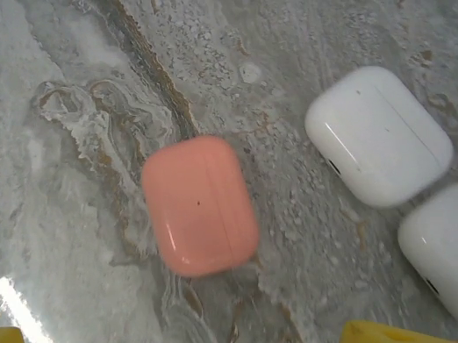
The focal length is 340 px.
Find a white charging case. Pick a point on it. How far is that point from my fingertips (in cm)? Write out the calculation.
Where the fingertips would meet: at (182, 339), depth ≈ 9.3 cm
White charging case: at (379, 139), depth ≈ 14.4 cm
Ahead = object depth − fingertip depth = 14.4 − 9.3 = 5.1 cm
Right of the fingertips ≈ 8.4 cm
Down from the fingertips ≈ -6.5 cm
Distance = √(ahead² + right² + down²) = √(5.1² + 8.4² + (-6.5)²) = 11.8 cm
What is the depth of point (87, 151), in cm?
17.2
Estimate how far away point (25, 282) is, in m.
0.168
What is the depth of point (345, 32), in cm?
16.9
